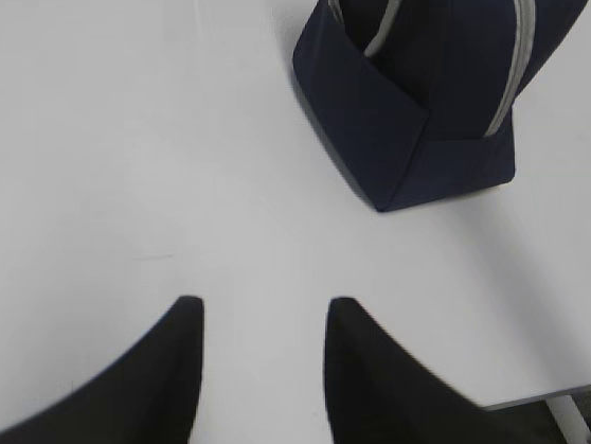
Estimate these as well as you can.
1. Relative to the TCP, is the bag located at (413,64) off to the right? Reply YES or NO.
YES
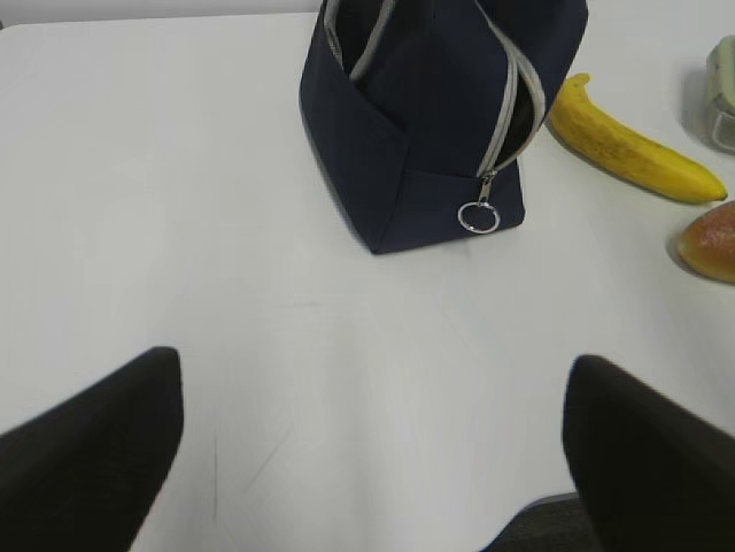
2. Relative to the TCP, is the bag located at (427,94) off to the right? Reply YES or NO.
YES
